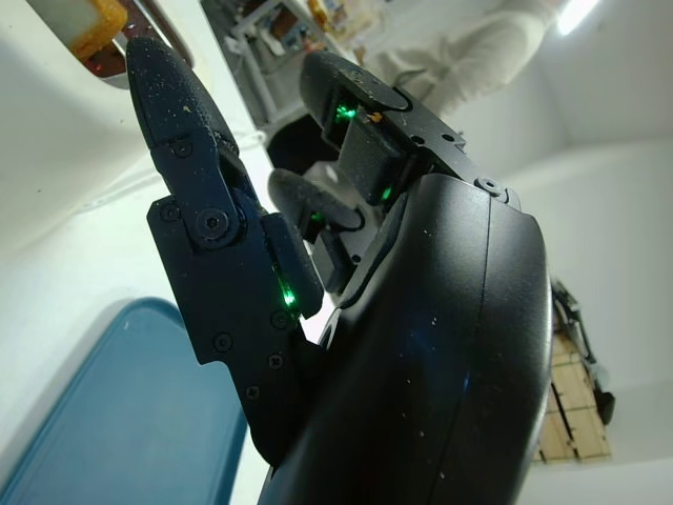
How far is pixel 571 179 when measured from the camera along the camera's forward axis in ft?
9.499

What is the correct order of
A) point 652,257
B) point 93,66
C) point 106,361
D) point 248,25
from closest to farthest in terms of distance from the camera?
point 93,66 → point 106,361 → point 248,25 → point 652,257

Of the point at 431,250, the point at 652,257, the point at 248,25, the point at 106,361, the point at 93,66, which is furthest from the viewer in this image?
the point at 652,257

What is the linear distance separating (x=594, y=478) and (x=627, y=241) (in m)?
2.137

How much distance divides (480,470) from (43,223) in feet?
0.806

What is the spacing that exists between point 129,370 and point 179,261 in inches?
9.06

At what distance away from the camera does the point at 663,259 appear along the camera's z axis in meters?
2.684

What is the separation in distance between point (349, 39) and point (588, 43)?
2409 mm

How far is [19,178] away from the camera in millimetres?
138

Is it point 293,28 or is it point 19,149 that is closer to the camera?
point 19,149

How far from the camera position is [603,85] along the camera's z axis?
2706mm

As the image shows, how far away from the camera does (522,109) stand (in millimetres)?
3124

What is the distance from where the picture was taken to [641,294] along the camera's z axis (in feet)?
9.070

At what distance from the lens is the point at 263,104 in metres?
2.431

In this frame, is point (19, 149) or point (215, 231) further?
point (19, 149)

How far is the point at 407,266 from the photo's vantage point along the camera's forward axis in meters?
0.062

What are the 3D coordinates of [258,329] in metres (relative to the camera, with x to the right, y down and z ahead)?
(-0.015, 0.018, 0.069)

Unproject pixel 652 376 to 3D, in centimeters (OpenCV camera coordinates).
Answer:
(300.6, 118.7, 279.0)

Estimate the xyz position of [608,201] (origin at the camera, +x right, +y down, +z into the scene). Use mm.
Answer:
(2534, -406, 2786)

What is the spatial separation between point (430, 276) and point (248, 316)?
39 millimetres

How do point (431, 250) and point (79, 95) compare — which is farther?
point (79, 95)

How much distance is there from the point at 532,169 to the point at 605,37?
1.147m

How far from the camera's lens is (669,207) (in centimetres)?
263.3
